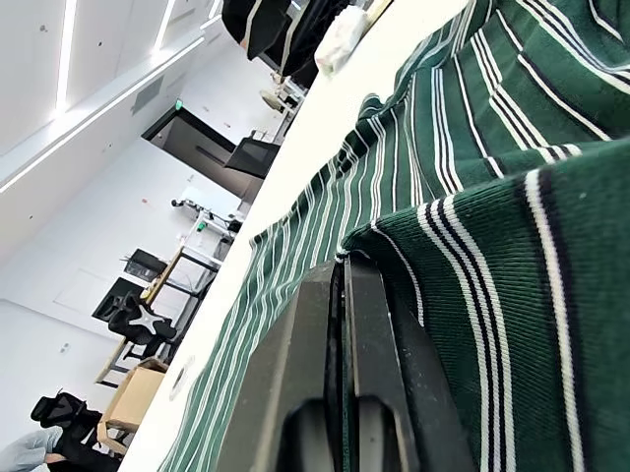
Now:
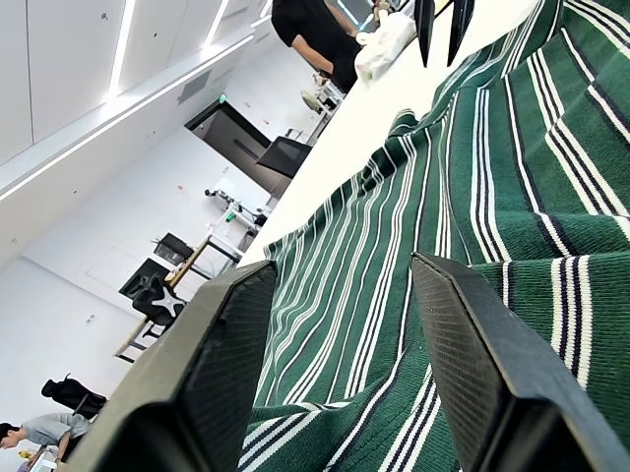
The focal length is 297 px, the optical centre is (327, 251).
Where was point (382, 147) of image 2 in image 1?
[353, 130]
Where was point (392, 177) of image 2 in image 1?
[365, 156]
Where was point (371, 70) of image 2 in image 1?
[331, 62]
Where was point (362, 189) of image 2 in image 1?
[339, 171]
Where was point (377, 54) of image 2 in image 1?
[335, 46]
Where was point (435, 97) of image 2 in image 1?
[396, 81]
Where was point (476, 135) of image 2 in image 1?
[435, 107]
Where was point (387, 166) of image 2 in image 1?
[360, 147]
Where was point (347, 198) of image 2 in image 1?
[326, 181]
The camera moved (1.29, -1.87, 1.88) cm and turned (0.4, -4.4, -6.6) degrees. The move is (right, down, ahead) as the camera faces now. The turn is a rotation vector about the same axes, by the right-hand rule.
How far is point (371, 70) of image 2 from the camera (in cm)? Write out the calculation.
Same point in image 1: (331, 62)
Lens distortion: small
With the camera's turn undone = (331, 62) rotated by (-0.4, 4.4, 6.6) degrees = (375, 67)
Disparity in x = 375 − 371 = 4 px, too small to triangulate
Estimated depth ≈ 76.3 cm
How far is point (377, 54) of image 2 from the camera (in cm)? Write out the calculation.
Same point in image 1: (335, 46)
Lens distortion: small
With the camera's turn undone = (335, 46) rotated by (-0.4, 4.4, 6.6) degrees = (381, 51)
Disparity in x = 381 − 377 = 4 px, too small to triangulate
Estimated depth ≈ 72.2 cm
